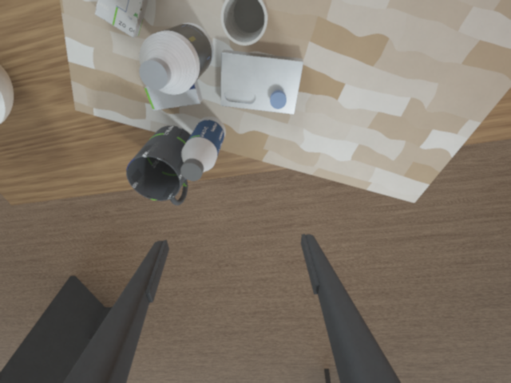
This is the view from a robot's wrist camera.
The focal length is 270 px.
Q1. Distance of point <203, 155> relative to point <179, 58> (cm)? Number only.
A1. 13

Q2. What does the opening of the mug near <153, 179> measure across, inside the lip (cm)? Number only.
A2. 8

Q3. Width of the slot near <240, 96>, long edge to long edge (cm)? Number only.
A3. 2

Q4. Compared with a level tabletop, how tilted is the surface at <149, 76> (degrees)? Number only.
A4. 0

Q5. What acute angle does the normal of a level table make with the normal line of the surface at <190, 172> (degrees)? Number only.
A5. 0

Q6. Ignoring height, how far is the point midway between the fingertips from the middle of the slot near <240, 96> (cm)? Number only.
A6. 4

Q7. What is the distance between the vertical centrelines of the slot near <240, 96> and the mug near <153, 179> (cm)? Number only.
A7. 17

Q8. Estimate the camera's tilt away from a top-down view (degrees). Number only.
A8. 37

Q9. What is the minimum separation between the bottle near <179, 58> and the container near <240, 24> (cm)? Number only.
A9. 4

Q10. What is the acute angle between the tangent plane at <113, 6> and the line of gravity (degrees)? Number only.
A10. 90

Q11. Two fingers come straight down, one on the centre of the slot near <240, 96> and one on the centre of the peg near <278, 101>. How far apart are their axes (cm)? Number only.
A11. 6

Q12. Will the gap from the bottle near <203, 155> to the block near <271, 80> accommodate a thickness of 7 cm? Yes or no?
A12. no

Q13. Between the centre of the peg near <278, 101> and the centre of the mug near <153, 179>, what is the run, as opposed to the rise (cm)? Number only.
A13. 22

